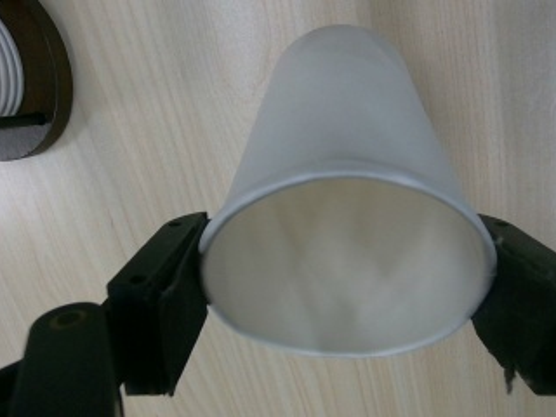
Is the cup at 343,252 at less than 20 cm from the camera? Yes
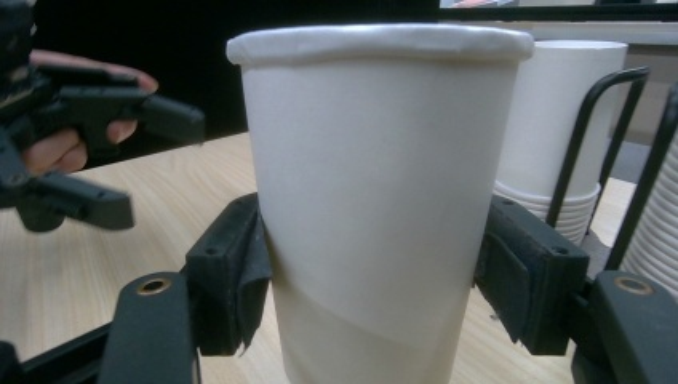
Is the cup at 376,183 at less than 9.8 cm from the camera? Yes
